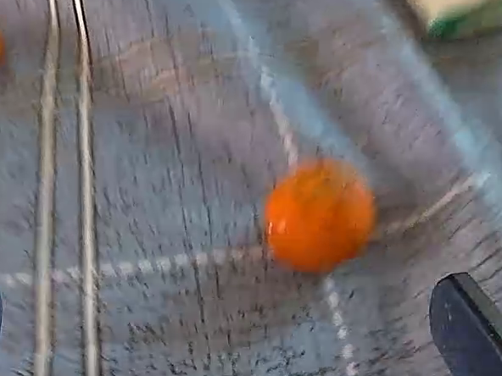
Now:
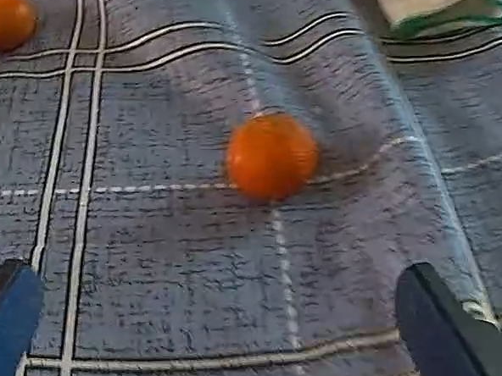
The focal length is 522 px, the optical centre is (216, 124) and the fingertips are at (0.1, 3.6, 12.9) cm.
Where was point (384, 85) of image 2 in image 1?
[437, 105]
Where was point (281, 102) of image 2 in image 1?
[319, 137]
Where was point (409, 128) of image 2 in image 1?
[476, 162]
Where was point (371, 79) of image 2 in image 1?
[421, 98]
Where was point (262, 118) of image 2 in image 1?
[299, 162]
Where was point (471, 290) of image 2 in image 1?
out of view
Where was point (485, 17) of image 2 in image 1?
out of view
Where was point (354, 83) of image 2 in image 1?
[401, 105]
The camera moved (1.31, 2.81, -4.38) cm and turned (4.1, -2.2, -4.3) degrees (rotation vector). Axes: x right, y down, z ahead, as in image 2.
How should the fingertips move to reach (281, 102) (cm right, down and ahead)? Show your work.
In image 1: (319, 137)
Lens distortion: small
Without the rotation = (319, 137) rotated by (-4.1, 2.2, 4.3) degrees = (338, 183)
Parallax in y = 183 - 102 = 81 px
Pixels from centre = 183 - 124 = 59 px
Depth = (focal length * move down - pixels from centre * move ahead) / parallax = (522 * 2.81 - 59 * (-4.38)) / 81 = (1466.82 - (-258.42)) / 81 = 1725.24 / 81 = 21.3 cm
Right of the camera = (x - centre x) * depth / focal length = (281 - 216) * 21.3 / 522 = 2.7 cm
Down from the camera = (y - centre y) * depth / focal length = (102 - 124) * 21.3 / 522 = -0.9 cm
Offset = (right, down, depth) - fingertips = (2.7, -0.9, 21.3) - (0.1, 3.6, 12.9) = (2.6, -4.5, 8.4) cm
If I closed now, would that point be between the fingertips? no
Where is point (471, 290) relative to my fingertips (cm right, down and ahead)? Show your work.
In image 1: out of view, so can't triangulate
Depth by eye ≈ 14.3 cm
Right of the camera ≈ 7.9 cm
Down from the camera ≈ 5.2 cm
Offset = (right, down, depth) - fingertips = (7.9, 5.2, 14.3) - (0.1, 3.6, 12.9) = (7.8, 1.6, 1.4) cm
If I closed now, would that point be between the fingertips? no
